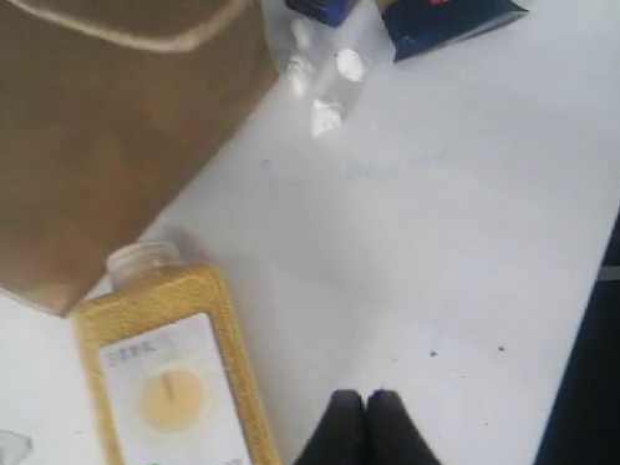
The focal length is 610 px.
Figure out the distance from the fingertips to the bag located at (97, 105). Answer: 21.5 cm
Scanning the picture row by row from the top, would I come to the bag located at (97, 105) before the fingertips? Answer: yes
